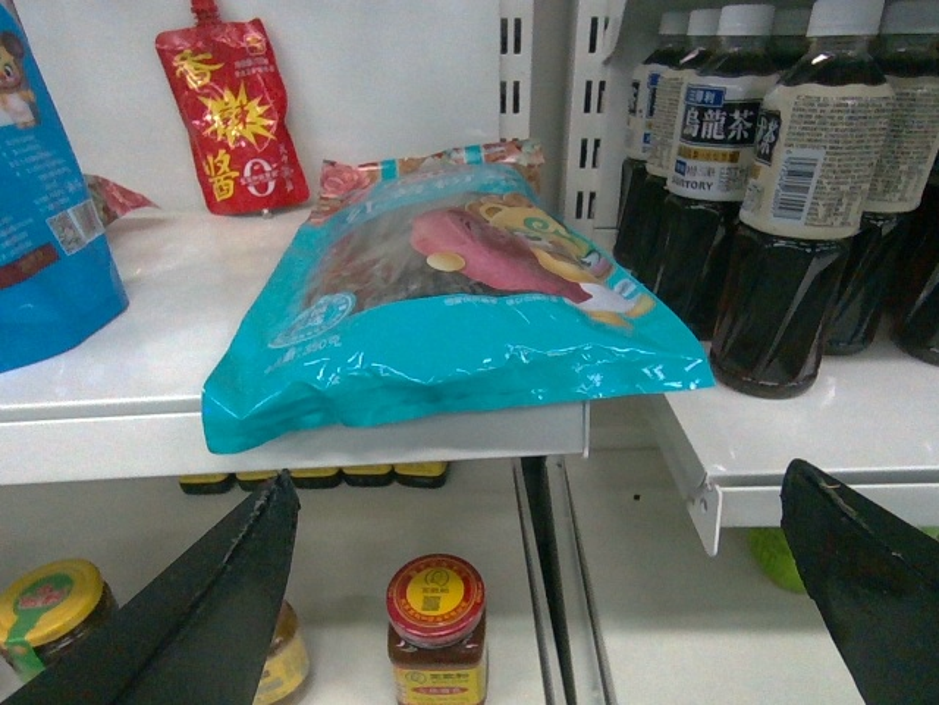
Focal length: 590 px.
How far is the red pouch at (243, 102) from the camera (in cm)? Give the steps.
Physical size ≈ 8.9 cm
Opposite edges: (184, 122), (285, 89)
Size in the image = √((285 − 184)² + (122 − 89)²) = 106 px
Distance from the camera = focal length × physical size ÷ size in the image = 590 × 8.9 ÷ 106 = 49.5 cm
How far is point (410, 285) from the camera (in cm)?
27.1
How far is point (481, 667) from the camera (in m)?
0.424
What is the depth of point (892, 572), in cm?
7.7
